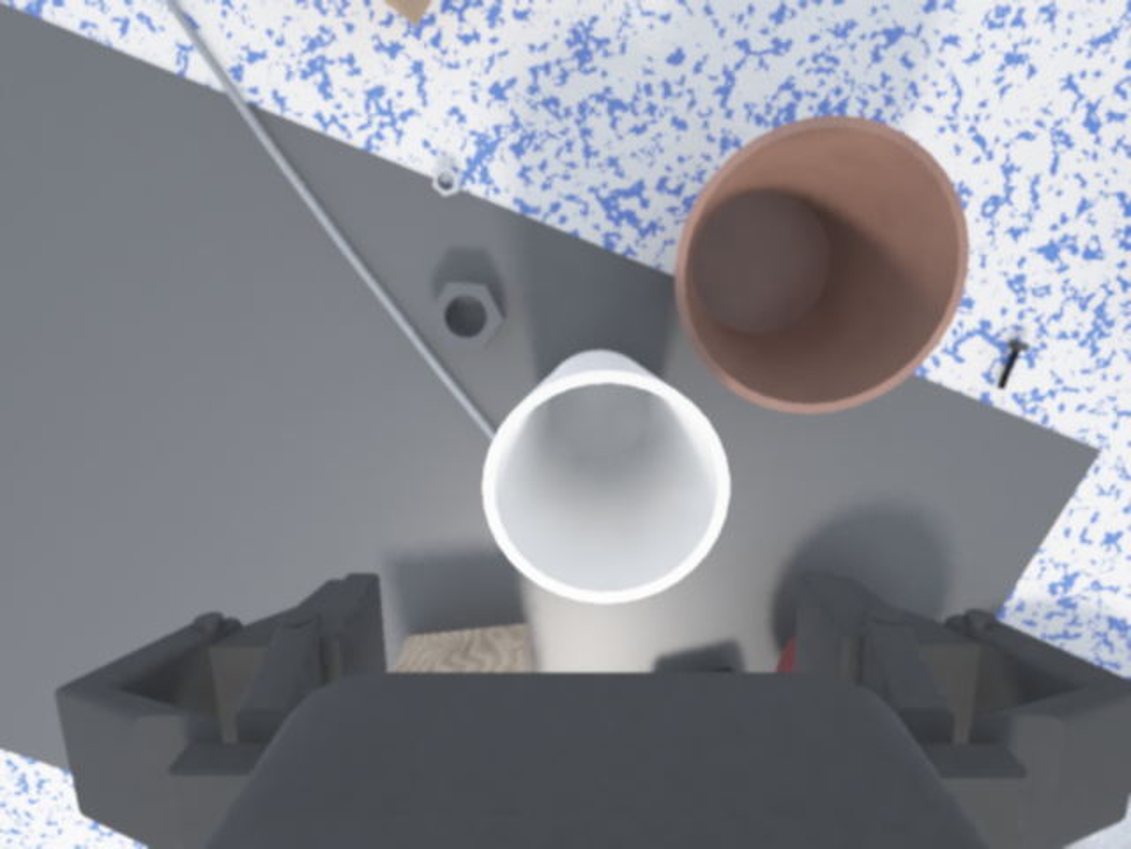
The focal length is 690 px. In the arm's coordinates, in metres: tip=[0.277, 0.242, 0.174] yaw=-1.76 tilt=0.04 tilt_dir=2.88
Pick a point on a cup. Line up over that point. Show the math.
Cup: at (605, 481)
Going straight down, the gripper lands at: (586, 418)
Gap right in the picture ≈ 0.007 m
Gap up in the picture ≈ -0.020 m
Picture right, in the arm's axes = (cos(yaw), sin(yaw)) = (cos(-1.76), sin(-1.76)) = (-0.188, -0.982)
Picture up, in the arm's axes = (-sin(yaw), cos(yaw)) = (0.982, -0.188)
Move = gap right * picture right + gap up * picture up = 0.007 * (-0.188, -0.982) + (-0.020) * (0.982, -0.188) = (-0.021, -0.003) m
Goal = tip + move = (0.277, 0.242) + (-0.021, -0.003) = (0.256, 0.239) m
Length of the move = sqrt((-0.021)^2 + (-0.003)^2) = 0.021 m
Lined up already (within 0.02 m)? 0.021 >= 0.02, so no
